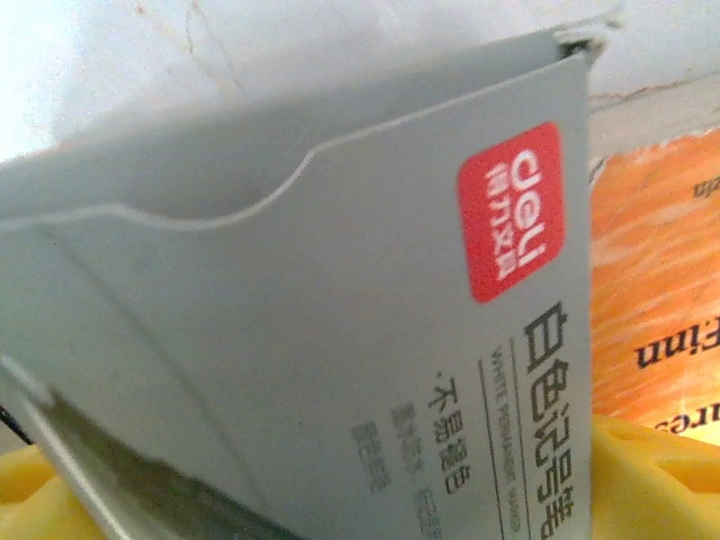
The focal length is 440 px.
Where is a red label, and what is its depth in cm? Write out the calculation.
Position in the image: (509, 182)
Endpoints: (506, 141), (518, 281)
Size in the image = sqrt((518 - 506)^2 + (281 - 141)^2) = 141 px
Actual size: about 1.8 cm
Depth = focal length * actual size / size in the image = 440 * 1.8 / 141 = 5.6 cm
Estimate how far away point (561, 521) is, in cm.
7.7
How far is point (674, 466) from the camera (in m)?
0.070
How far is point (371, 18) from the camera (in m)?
0.071
